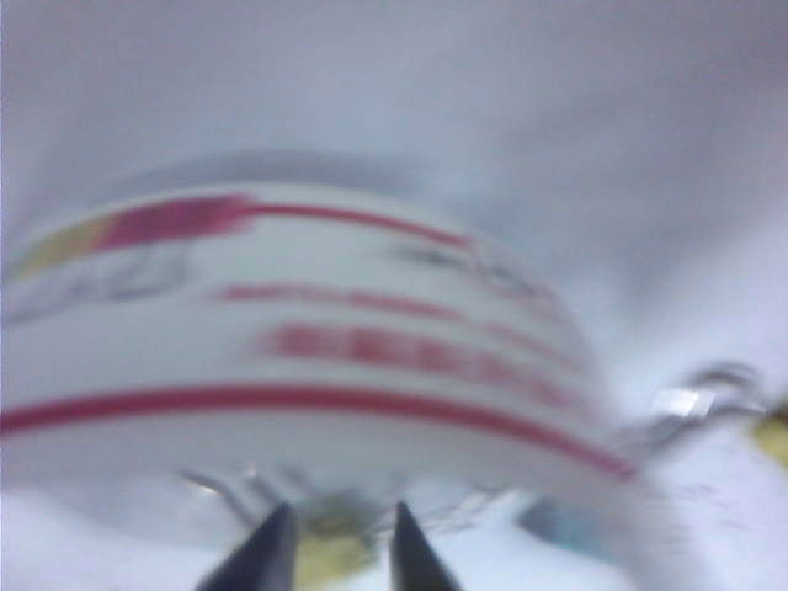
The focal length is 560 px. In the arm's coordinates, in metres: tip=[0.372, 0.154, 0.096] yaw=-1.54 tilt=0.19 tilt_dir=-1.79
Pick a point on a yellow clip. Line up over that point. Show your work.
Yellow clip: pixel (321, 554)
Spot straight below the gripper: (345, 471)
Gap right in the image ≈ -0.006 m
Gap up in the image ≈ -0.029 m
Image right, in the arm's axes = (cos(yaw), sin(yaw)) = (cos(-1.54), sin(-1.54)) = (0.031, -1.000)
Image up, in the arm's axes = (-sin(yaw), cos(yaw)) = (1.000, 0.031)
Move = gap right × image right + gap up × image up = -0.006 × (0.031, -1.000) + (-0.029) × (1.000, 0.031) = (-0.029, 0.005) m
Goal = tip + move = (0.372, 0.154) + (-0.029, 0.005) = (0.343, 0.159) m
Distance to move = √((-0.029)² + 0.005²) = 0.029 m
Lined up before moving (within 0.02 m)? 0.029 ≥ 0.02, so no
